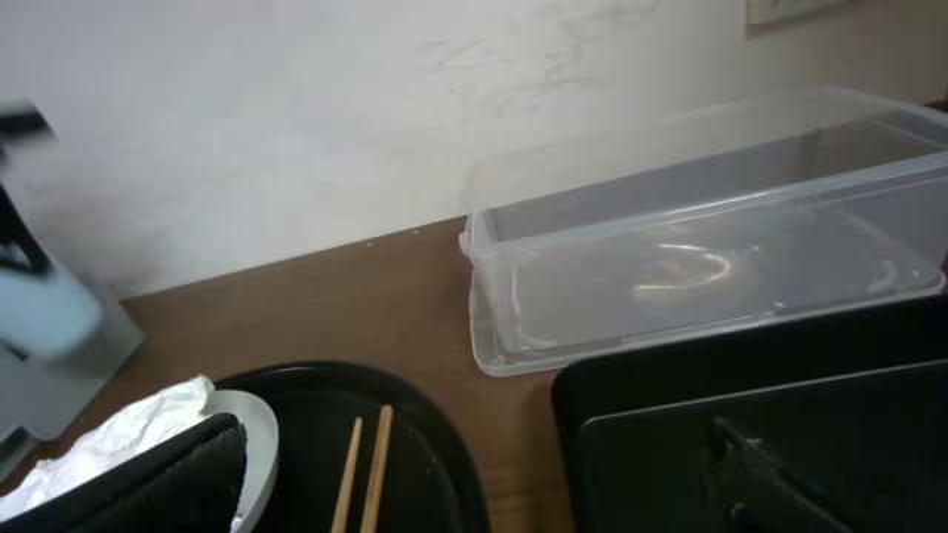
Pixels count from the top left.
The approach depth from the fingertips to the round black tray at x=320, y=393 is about 23.1 centimeters.
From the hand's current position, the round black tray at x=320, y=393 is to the left.
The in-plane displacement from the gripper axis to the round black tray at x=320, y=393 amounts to 12.0 centimeters to the left and 18.0 centimeters down.
